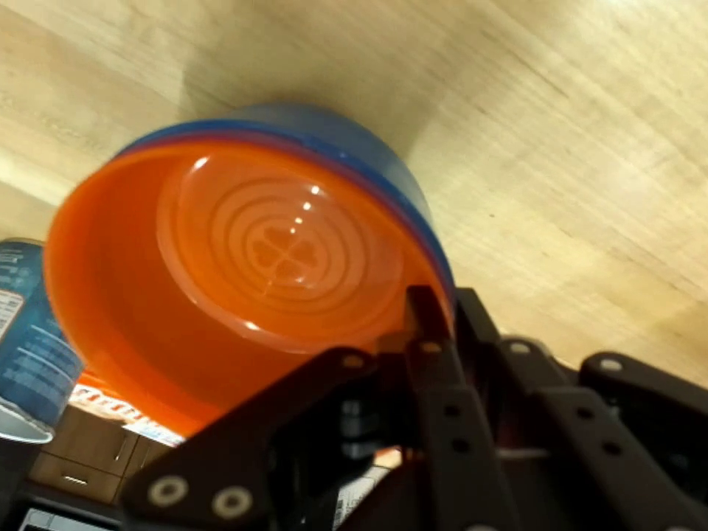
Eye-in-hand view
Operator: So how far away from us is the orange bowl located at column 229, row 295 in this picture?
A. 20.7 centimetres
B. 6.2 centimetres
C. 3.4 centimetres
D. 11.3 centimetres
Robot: A
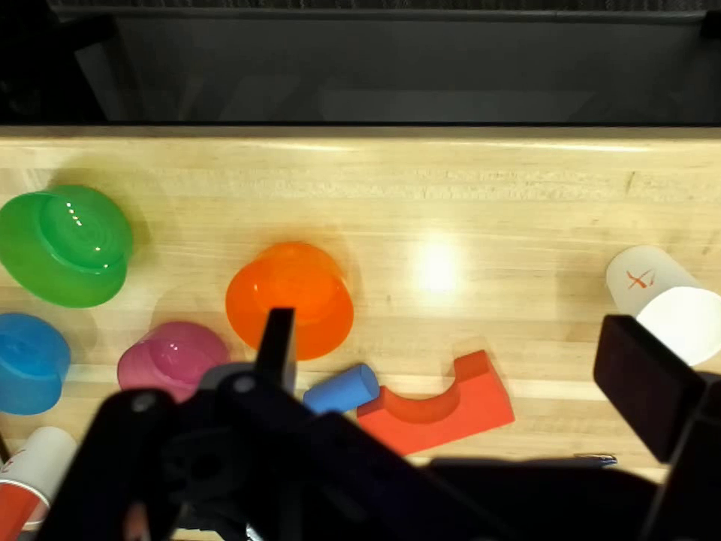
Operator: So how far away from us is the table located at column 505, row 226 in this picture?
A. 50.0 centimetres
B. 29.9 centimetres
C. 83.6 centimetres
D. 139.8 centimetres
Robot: A
